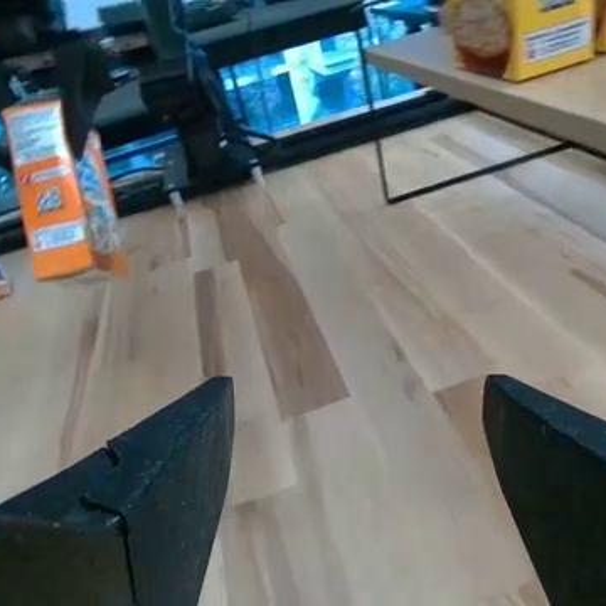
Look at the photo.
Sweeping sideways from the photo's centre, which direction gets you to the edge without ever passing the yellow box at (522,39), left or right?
Left
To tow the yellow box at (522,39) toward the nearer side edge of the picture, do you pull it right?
Yes
